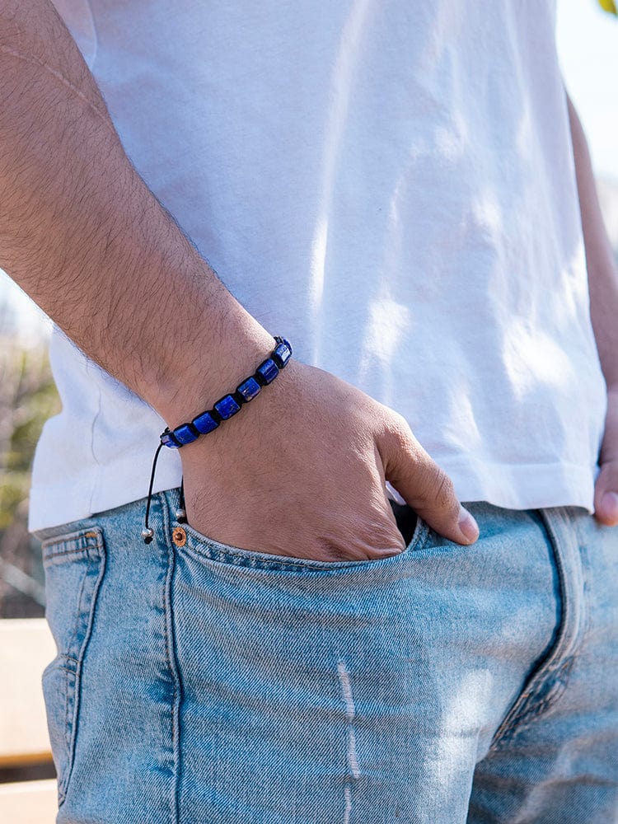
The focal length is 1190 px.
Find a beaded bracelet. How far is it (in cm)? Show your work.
Pixel: (217, 416)
Edges: (142, 536), (287, 340)
Size in pixels = sqrt((287 - 142)**2 + (536 - 340)**2) = 244 px
Physical size ~ 11.5 cm
Distance from the camera = focal length * physical size / size in pixels = 1190 * 11.5 / 244 = 56.1 cm
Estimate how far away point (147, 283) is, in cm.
56.1
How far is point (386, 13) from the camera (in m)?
0.65
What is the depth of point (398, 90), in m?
0.65
